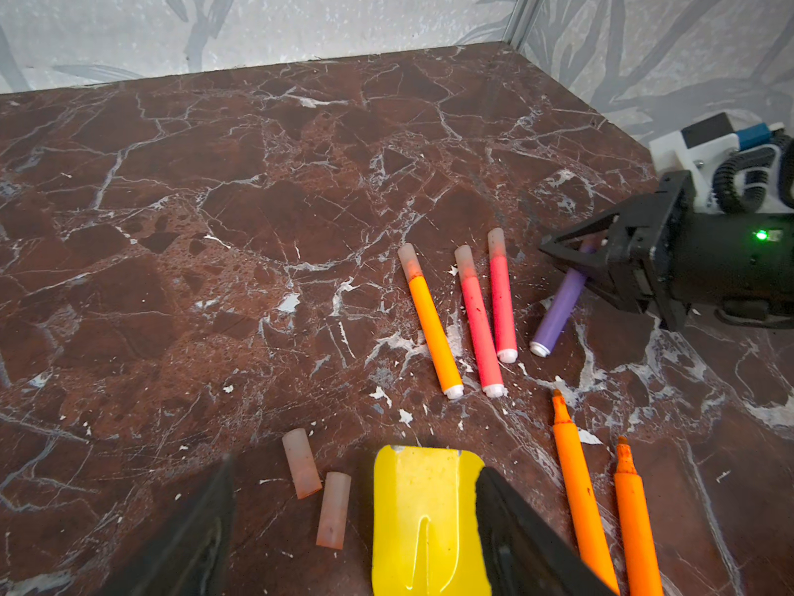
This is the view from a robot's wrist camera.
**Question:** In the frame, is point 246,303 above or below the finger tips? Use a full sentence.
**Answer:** In the frame, point 246,303 is above the finger tips.

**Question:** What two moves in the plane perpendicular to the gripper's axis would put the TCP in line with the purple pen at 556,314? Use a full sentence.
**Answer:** The in-plane displacement from the gripper axis to the purple pen at 556,314 amounts to 6.6 inches right and 1.9 inches down.

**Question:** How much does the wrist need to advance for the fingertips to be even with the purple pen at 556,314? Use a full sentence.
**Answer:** Only counting the approach direction, the purple pen at 556,314 is forward of the fingertip plane by 6.9 inches.

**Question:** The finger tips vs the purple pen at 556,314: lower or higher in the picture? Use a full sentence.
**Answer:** In the picture, the finger tips appear lower than the purple pen at 556,314.

